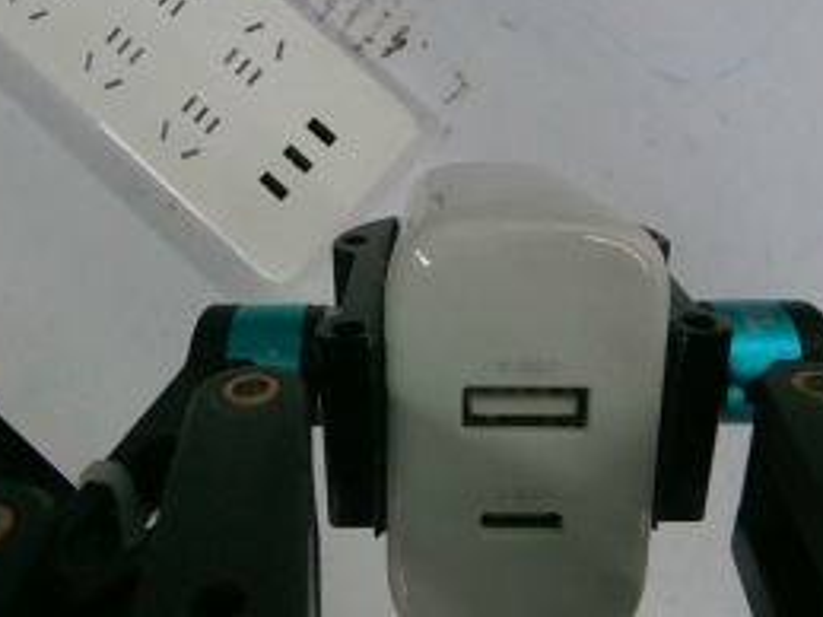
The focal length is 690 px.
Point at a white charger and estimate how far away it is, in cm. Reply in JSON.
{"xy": [529, 291], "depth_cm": 7.4}
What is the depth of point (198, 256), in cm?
29.9
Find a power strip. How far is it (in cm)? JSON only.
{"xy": [157, 33], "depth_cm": 27.1}
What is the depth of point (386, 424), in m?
0.082
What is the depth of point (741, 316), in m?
0.088
